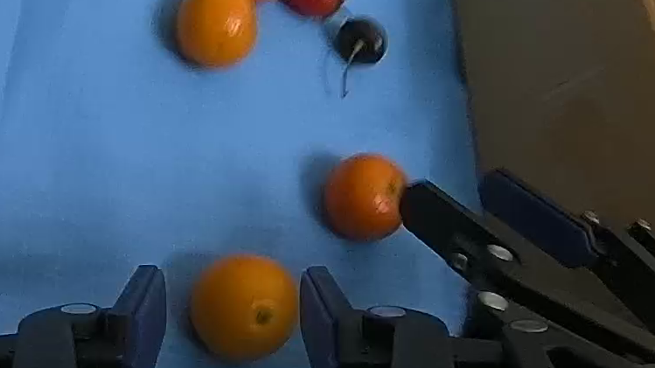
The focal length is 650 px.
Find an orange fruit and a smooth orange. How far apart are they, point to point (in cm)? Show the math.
Orange fruit: at (244, 303), depth ≈ 21.0 cm
Smooth orange: at (214, 27), depth ≈ 27.1 cm
Difference in the image plane ≈ 10.1 cm
Depth difference = 27.1 - 21.0 = 6.1 cm
Straight-line distance = √(difference in the image plane² + depth difference²) = √(10.1² + 6.1²) = 11.8 cm
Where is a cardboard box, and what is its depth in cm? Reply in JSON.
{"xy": [608, 74], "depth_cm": 31.1}
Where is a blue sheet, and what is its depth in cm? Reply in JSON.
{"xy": [20, 142], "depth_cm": 22.7}
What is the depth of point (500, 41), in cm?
39.0
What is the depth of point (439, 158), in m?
0.359
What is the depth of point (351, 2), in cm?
37.6
